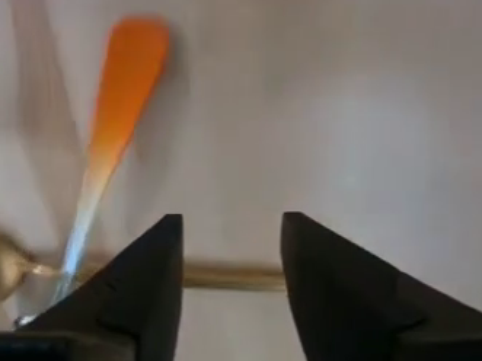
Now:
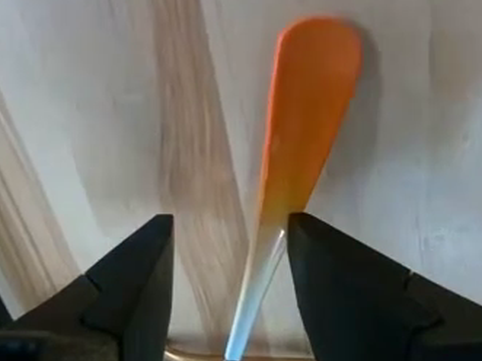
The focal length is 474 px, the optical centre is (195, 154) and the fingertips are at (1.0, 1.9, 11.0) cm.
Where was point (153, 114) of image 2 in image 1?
[12, 63]
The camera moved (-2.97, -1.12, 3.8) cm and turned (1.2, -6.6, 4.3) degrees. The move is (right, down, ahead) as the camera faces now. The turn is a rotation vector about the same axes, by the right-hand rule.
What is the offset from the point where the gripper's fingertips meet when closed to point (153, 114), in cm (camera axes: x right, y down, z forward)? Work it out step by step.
Match in image 1: (12, 63)
Lens distortion: small
Without the rotation = (12, 63) rotated by (-1.2, 6.6, -4.3) degrees = (67, 88)
Disparity in x = 67 - 153 = -86 px
Pixels from centre = 67 - 195 = -128 px
Depth = (focal length × move right - pixels from centre × move ahead) / disparity = (474 × (-2.97) - (-128) × 3.8) / (-86) = (-1407.78 - (-486.4)) / (-86) = -921.38 / (-86) = 10.7 cm
Right of the camera = (x - centre x) × depth / focal length = (153 - 195) × 10.7 / 474 = -0.9 cm
Down from the camera = (y - centre y) × depth / focal length = (114 - 154) × 10.7 / 474 = -0.9 cm
From the fingertips = (right, down, depth) - fingertips = (-0.9, -0.9, 10.7) - (1.0, 1.9, 11.0) = (-1.9, -2.8, -0.3) cm
Between the fingers? no
